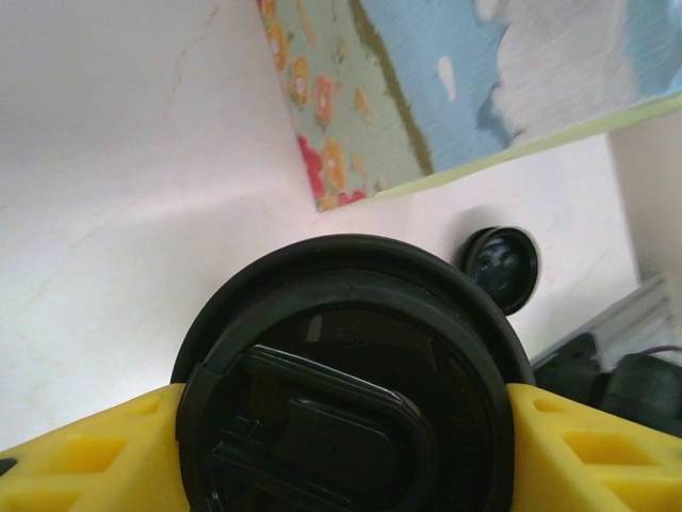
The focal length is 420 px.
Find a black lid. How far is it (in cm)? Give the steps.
Pixel: (498, 258)
Edges: (475, 233), (532, 291)
Apparent size = √((532 − 475)² + (291 − 233)²) = 81 px
Actual size ≈ 8.7 cm
Depth = focal length × actual size ÷ apparent size = 420 × 8.7 ÷ 81 = 45.1 cm
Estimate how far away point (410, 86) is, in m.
0.22
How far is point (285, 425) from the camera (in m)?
0.09
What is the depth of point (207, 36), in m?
0.32
